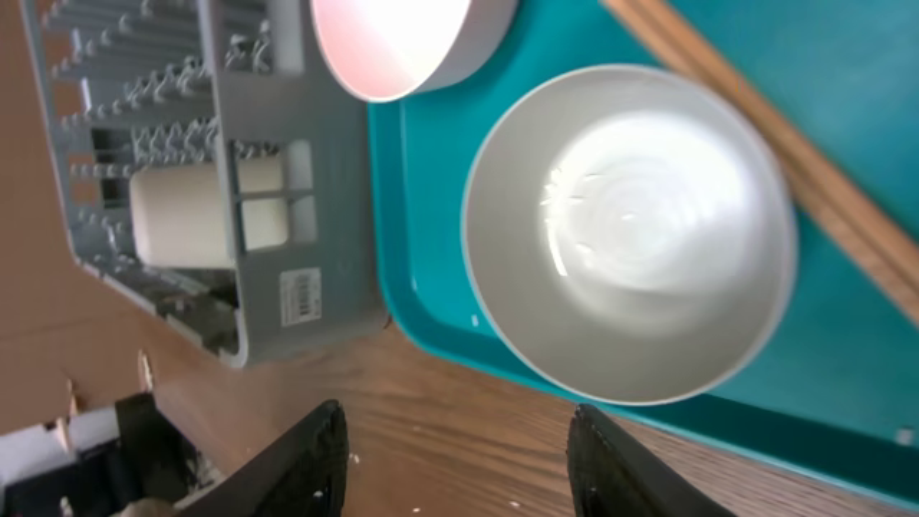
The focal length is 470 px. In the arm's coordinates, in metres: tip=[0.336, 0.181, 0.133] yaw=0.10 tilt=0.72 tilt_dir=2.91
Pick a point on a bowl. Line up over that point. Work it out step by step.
Bowl: pixel (629, 236)
Going straight down, the gripper lands at: (663, 287)
Error right in the picture ≈ -0.016 m
Error up in the picture ≈ 0.020 m
Picture right, in the arm's axes = (cos(yaw), sin(yaw)) = (cos(0.10), sin(0.10)) = (0.995, 0.100)
Picture up, in the arm's axes = (-sin(yaw), cos(yaw)) = (-0.100, 0.995)
Move = error right × picture right + error up × picture up = -0.016 × (0.995, 0.100) + 0.020 × (-0.100, 0.995) = (-0.018, 0.018) m
New position = tip + move = (0.336, 0.181) + (-0.018, 0.018) = (0.318, 0.199) m
Length of the move = √((-0.018)² + 0.018²) = 0.025 m
Lined up before the move (within 0.02 m)? 0.025 ≥ 0.02, so no
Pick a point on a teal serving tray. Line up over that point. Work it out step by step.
Teal serving tray: pixel (812, 411)
Going straight down, the gripper lands at: (663, 287)
Error right in the picture ≈ 0.056 m
Error up in the picture ≈ -0.039 m
Picture right, in the arm's axes = (cos(yaw), sin(yaw)) = (cos(0.10), sin(0.10)) = (0.995, 0.100)
Picture up, in the arm's axes = (-sin(yaw), cos(yaw)) = (-0.100, 0.995)
Move = error right × picture right + error up × picture up = 0.056 × (0.995, 0.100) + (-0.039) × (-0.100, 0.995) = (0.060, -0.033) m
New position = tip + move = (0.336, 0.181) + (0.060, -0.033) = (0.396, 0.148) m
Length of the move = √(0.060² + (-0.033)²) = 0.068 m
Lined up before the move (within 0.02 m)? 0.068 ≥ 0.02, so no
